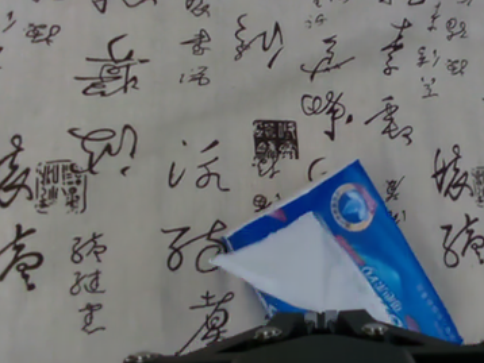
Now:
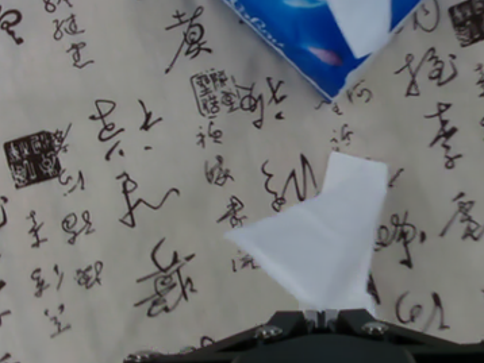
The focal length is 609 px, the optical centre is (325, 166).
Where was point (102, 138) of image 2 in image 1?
out of view
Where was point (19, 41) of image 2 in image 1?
[29, 286]
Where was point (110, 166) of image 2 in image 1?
out of view
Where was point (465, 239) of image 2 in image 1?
out of view
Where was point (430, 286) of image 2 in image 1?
out of view
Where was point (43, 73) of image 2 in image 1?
[44, 329]
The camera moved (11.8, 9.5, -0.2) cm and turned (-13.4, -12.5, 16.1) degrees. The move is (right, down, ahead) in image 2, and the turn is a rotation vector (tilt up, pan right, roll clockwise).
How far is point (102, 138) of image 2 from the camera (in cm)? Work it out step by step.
Same point in image 1: out of view, so can't triangulate
Depth ≈ 38.6 cm
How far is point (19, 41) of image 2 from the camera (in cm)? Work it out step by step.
Same point in image 1: (29, 286)
Lens distortion: small
Without the rotation = (29, 286) rotated by (13.4, 12.5, -16.1) degrees = (205, 192)
Parallax in x = 205 − 19 = 186 px
Pixels from centre = 205 − 325 = -120 px
Depth = (focal length × move right − pixels from centre × move ahead) / parallax = (609 × 11.8 − (-120) × (-0.2)) / 186 = (7186.2 − 24) / 186 = 7162.2 / 186 = 38.5 cm
